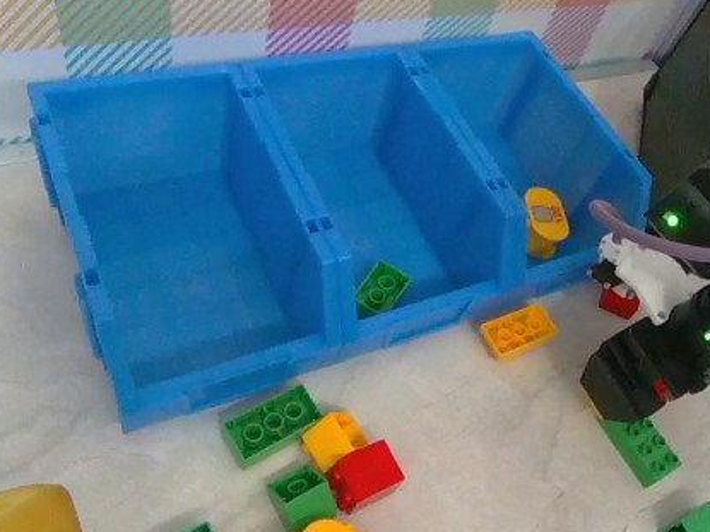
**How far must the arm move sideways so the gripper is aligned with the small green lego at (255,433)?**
106 mm to the left.

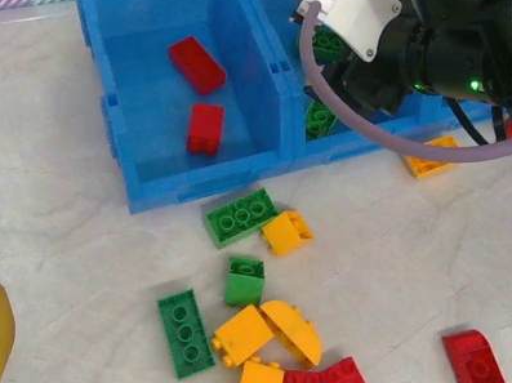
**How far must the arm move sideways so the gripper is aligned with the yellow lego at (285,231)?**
24 mm to the right.

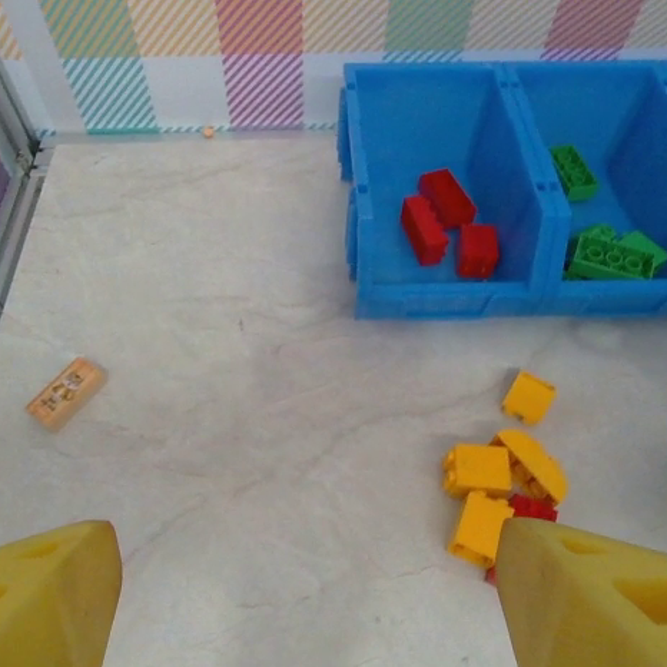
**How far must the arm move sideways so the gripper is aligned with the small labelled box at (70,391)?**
189 mm to the left.

